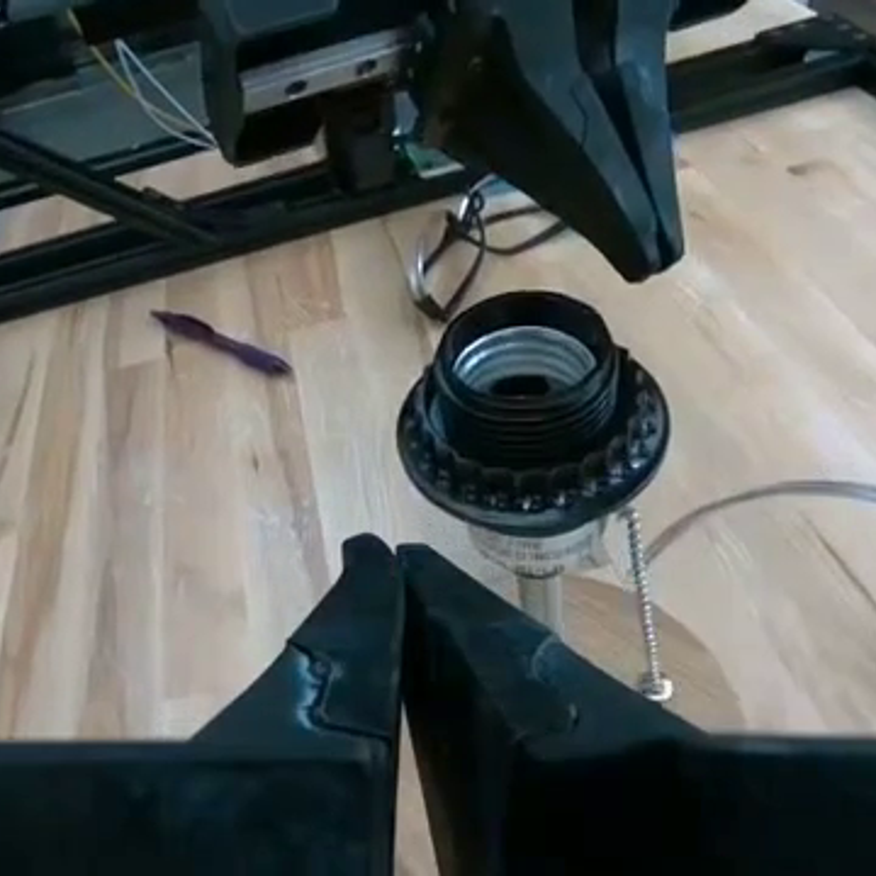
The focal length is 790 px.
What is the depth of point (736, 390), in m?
0.414
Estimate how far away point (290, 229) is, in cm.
60.3
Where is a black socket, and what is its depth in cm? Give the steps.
Pixel: (536, 410)
Edges: (434, 360), (645, 482)
Size in the image = sqrt((645 - 434)**2 + (482 - 360)**2) = 244 px
Physical size ~ 5.0 cm
Depth = focal length * physical size / size in the image = 790 * 5.0 / 244 = 16.2 cm
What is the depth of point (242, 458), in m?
0.463
